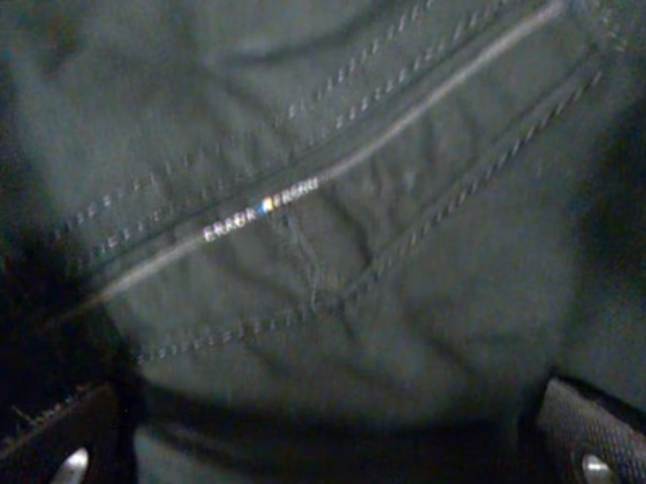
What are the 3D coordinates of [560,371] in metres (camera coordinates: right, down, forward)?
(0.056, 0.030, 0.099)

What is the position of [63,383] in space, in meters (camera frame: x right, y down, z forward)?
(-0.060, 0.033, 0.104)

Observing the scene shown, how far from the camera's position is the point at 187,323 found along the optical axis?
10.4cm

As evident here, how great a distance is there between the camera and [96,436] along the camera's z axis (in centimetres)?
8.6

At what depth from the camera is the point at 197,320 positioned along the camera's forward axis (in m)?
0.10

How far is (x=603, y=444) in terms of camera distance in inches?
2.87

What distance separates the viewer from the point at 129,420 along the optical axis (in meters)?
0.10

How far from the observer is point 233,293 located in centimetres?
10.4

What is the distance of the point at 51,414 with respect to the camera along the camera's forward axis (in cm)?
7.5

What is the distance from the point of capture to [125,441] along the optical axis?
0.10 meters

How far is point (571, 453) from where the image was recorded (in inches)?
3.26
